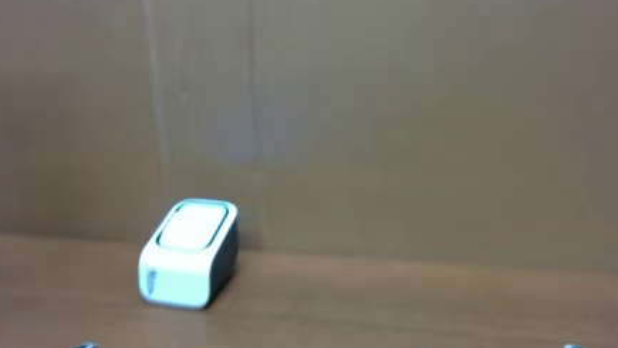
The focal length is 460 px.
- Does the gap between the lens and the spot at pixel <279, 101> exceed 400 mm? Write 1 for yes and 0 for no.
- 1
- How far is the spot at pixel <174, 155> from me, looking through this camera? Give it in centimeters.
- 67 cm.
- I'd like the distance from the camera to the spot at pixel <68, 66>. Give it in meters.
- 0.66 m.
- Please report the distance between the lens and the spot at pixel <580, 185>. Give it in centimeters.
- 58 cm.
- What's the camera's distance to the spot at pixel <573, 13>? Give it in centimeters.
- 52 cm.
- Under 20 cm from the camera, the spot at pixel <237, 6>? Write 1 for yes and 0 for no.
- 0
